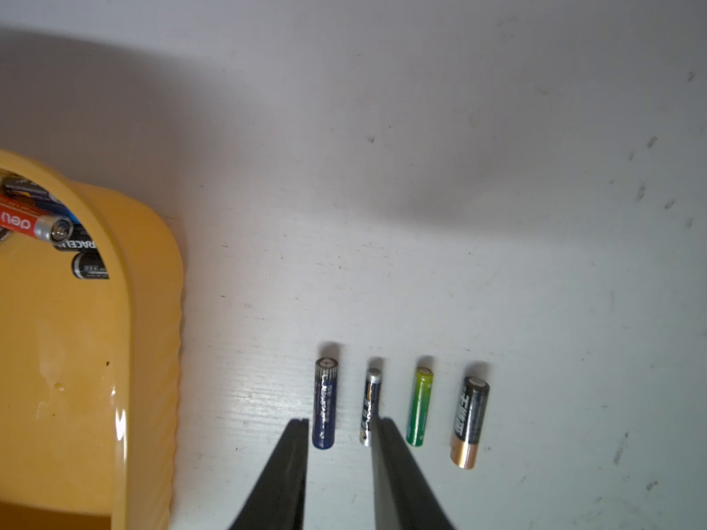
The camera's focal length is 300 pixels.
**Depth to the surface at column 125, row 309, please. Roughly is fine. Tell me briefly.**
It's about 0.10 m away.

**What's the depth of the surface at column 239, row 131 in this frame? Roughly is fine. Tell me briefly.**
0.15 m, roughly.

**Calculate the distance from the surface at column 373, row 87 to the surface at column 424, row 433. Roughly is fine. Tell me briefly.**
Roughly 0.19 m.

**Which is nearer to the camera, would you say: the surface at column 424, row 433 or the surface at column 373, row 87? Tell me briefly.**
Should be the surface at column 373, row 87.

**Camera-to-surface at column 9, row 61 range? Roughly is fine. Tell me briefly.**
Somewhere near 0.14 m.

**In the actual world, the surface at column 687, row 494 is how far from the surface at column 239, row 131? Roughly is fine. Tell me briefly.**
Straight line: 0.34 m.

